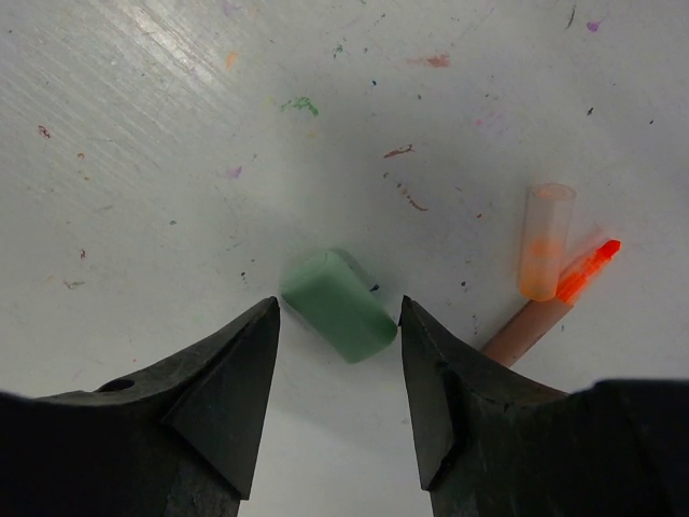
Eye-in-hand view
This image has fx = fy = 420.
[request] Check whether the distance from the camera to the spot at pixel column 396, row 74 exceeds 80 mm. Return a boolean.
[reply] True
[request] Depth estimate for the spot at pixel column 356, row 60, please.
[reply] 116 mm
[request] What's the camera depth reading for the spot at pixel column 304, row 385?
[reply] 181 mm
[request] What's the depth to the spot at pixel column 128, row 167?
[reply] 131 mm
